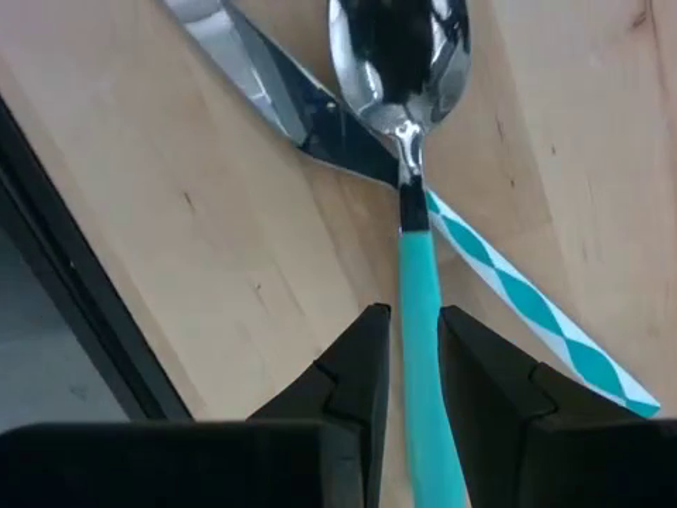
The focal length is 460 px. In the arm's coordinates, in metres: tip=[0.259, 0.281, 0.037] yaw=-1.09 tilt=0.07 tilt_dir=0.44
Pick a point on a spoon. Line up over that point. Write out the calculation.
Spoon: pixel (402, 85)
Spot straight below the gripper: (417, 287)
Gap right in the picture ≈ -0.006 m
Gap up in the picture ≈ 0.056 m
Picture right, in the arm's axes = (cos(yaw), sin(yaw)) = (cos(-1.09), sin(-1.09)) = (0.462, -0.887)
Picture up, in the arm's axes = (-sin(yaw), cos(yaw)) = (0.887, 0.462)
Move = gap right × picture right + gap up × picture up = -0.006 × (0.462, -0.887) + 0.056 × (0.887, 0.462) = (0.047, 0.031) m
New position = tip + move = (0.259, 0.281) + (0.047, 0.031) = (0.306, 0.312) m
Length of the move = √(0.047² + 0.031²) = 0.056 m
Lined up before the move (within 0.02 m)? 0.056 ≥ 0.02, so no
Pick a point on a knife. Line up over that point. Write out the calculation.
Knife: pixel (466, 240)
Spot straight below the gripper: (417, 287)
Gap right in the picture ≈ 0.015 m
Gap up in the picture ≈ 0.012 m
Picture right, in the arm's axes = (cos(yaw), sin(yaw)) = (cos(-1.09), sin(-1.09)) = (0.462, -0.887)
Picture up, in the arm's axes = (-sin(yaw), cos(yaw)) = (0.887, 0.462)
Move = gap right × picture right + gap up × picture up = 0.015 × (0.462, -0.887) + 0.012 × (0.887, 0.462) = (0.018, -0.008) m
New position = tip + move = (0.259, 0.281) + (0.018, -0.008) = (0.277, 0.273) m
Length of the move = √(0.018² + (-0.008)²) = 0.01970 m
Lined up before the move (within 0.02 m)? 0.01970 < 0.02, so yes
